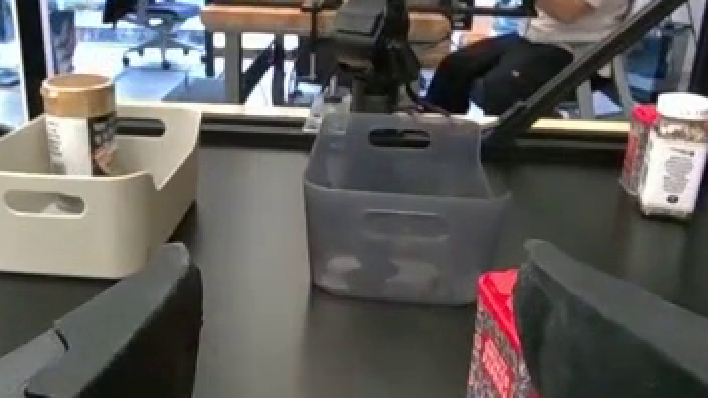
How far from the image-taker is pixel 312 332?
457 mm

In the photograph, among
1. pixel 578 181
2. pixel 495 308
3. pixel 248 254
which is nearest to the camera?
pixel 495 308

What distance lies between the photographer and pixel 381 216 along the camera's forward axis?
1.552 ft

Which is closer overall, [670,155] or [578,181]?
[670,155]

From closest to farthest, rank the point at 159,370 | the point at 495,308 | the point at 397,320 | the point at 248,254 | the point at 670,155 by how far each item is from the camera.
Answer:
the point at 159,370, the point at 495,308, the point at 397,320, the point at 248,254, the point at 670,155

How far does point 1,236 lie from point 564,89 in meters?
0.632

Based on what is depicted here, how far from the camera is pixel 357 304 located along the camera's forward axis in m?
0.492

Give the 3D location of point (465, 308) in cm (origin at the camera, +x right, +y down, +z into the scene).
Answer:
(8.2, 8.1, 50.0)

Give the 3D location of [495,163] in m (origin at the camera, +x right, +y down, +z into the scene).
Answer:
(0.171, -0.044, 0.813)

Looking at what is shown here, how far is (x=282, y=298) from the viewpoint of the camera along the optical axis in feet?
1.632

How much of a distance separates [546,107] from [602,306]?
763 mm

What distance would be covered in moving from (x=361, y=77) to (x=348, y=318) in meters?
0.350

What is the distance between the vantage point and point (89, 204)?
45.7cm

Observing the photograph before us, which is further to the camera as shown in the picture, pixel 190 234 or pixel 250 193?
pixel 250 193

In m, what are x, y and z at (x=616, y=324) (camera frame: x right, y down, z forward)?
(0.031, 0.015, 0.081)

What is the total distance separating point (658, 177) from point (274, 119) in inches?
18.24

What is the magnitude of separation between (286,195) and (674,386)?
620 millimetres

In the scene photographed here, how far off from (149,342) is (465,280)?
0.433m

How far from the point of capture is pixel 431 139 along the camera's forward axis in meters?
0.604

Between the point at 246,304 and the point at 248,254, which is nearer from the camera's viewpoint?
the point at 246,304

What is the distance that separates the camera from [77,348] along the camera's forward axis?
0.067m

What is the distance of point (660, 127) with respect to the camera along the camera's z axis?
0.646 metres

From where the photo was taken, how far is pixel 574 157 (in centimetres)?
85.1
